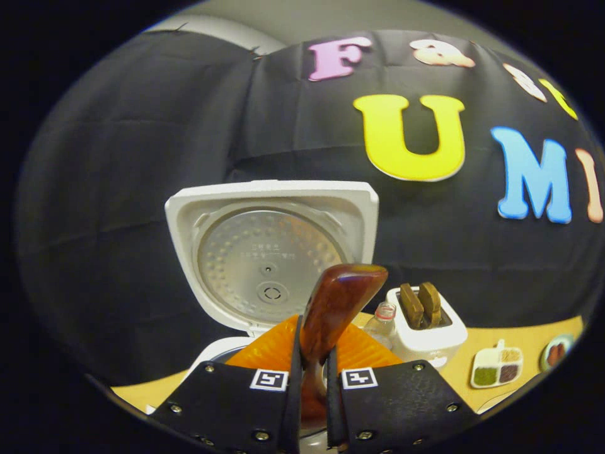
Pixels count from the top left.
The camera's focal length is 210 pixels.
Of pixel (275, 111) and pixel (370, 120), nearest the camera position is pixel (370, 120).
Pixel (457, 108) sits thirty-five centimetres from the camera.
Seen from the camera, pixel (350, 373) lies at a depth of six centimetres.
Of the pair pixel (351, 330) and pixel (468, 163), the one farther out is pixel (468, 163).
